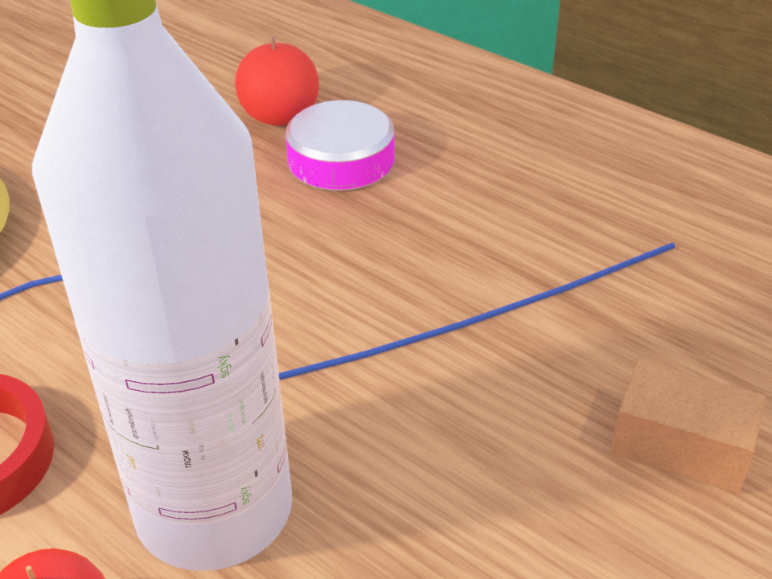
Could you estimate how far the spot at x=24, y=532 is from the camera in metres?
It's about 0.554 m away.

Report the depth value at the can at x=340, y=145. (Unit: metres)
0.773 m from the camera.

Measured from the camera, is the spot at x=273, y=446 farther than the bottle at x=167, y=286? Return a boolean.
True

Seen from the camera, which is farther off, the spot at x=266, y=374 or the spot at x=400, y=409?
The spot at x=400, y=409 is the more distant one.

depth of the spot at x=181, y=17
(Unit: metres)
1.013 m from the camera.

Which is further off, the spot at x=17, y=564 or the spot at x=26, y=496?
The spot at x=26, y=496 is the farther one.

